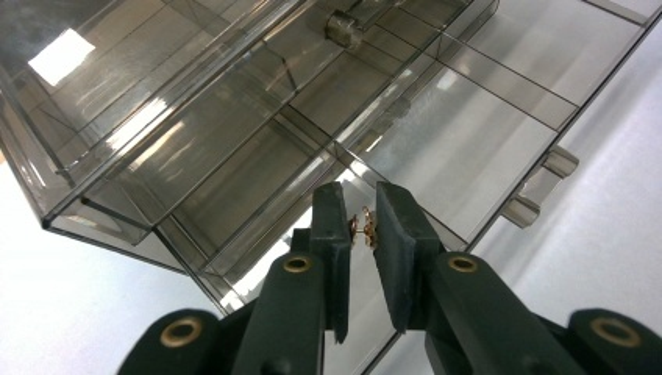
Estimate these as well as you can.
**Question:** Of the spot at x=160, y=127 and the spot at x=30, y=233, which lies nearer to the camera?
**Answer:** the spot at x=160, y=127

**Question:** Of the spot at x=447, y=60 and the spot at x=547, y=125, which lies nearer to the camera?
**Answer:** the spot at x=547, y=125

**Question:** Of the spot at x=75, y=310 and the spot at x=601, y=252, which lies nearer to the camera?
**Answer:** the spot at x=601, y=252

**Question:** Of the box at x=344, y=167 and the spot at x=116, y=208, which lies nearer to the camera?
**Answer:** the spot at x=116, y=208

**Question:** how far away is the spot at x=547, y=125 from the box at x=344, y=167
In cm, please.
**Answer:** about 11.4 centimeters

